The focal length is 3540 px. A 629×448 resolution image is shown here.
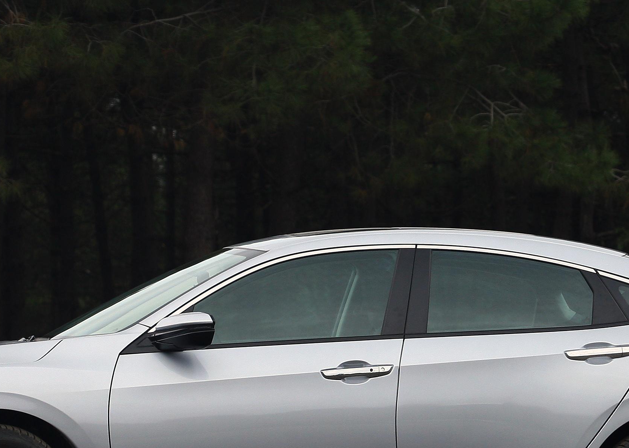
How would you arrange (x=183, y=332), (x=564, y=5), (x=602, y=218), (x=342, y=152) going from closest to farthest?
1. (x=183, y=332)
2. (x=564, y=5)
3. (x=342, y=152)
4. (x=602, y=218)

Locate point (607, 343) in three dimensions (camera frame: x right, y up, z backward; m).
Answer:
(1.43, -0.58, -17.26)

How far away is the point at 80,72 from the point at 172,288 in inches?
1254

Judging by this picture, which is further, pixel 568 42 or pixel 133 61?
pixel 568 42

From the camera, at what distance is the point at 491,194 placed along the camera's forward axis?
227 feet

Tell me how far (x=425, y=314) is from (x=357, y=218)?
54556mm

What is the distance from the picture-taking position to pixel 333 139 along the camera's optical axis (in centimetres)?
5901

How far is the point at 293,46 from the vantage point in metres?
48.9

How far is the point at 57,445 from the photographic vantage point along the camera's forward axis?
16766 millimetres

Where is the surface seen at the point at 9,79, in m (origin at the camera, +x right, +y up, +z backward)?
(-4.00, 1.89, -46.63)

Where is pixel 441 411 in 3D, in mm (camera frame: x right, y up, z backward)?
(602, -891, -16823)

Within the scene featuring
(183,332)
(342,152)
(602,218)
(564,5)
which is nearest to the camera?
(183,332)

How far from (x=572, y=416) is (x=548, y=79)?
122 feet

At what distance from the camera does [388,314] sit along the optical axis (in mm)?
17257

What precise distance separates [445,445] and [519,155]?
34815 millimetres

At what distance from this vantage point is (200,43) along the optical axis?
50.4 m

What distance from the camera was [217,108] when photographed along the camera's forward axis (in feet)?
163

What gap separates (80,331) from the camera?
57.6 ft

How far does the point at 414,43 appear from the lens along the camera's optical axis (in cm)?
5095

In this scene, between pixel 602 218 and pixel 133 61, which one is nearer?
pixel 133 61

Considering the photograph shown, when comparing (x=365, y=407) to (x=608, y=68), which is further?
(x=608, y=68)

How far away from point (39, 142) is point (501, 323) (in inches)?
2454

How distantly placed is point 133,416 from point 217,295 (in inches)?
33.9
